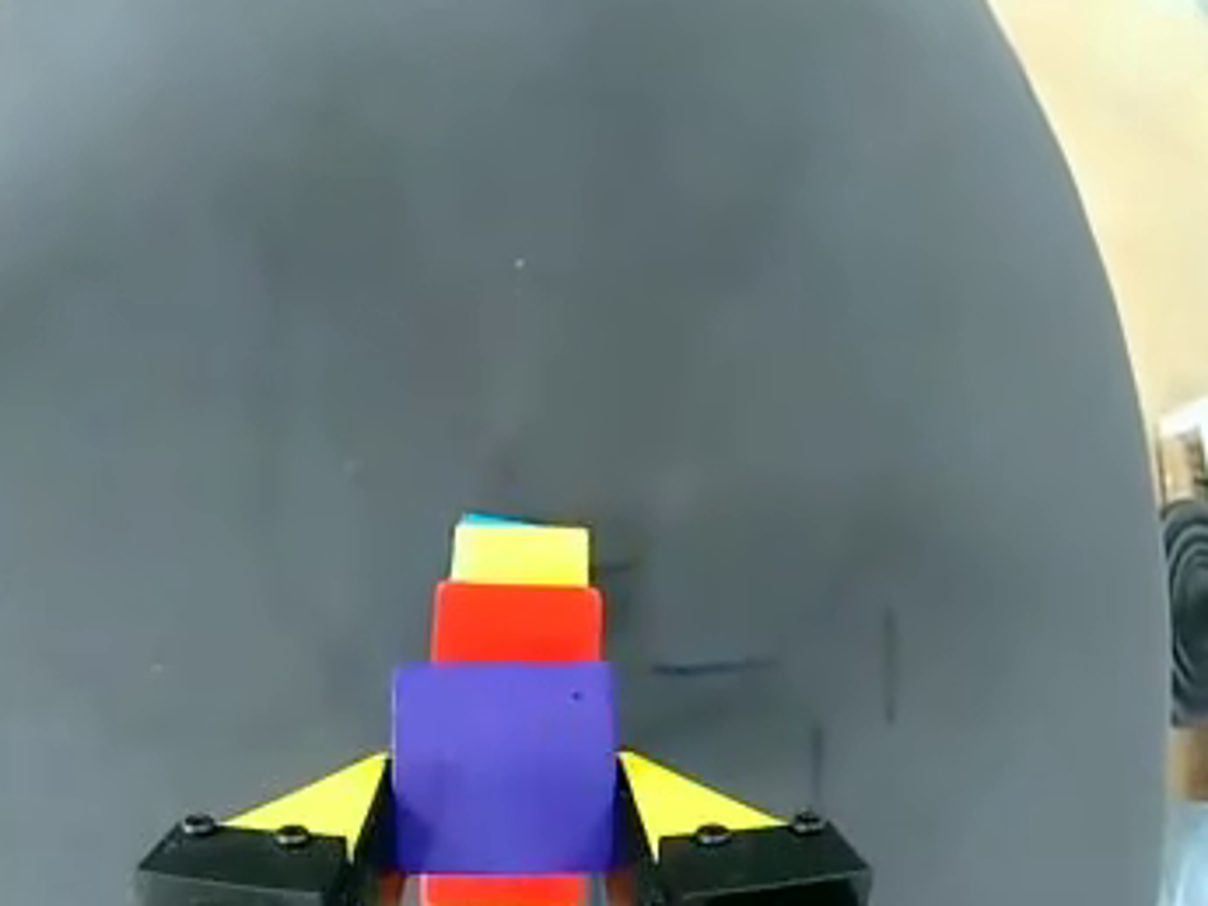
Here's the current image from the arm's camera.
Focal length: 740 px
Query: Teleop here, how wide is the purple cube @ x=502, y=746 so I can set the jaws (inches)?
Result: Probably around 1.2 inches.
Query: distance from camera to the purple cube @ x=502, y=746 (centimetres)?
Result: Looks like 9.6 centimetres.
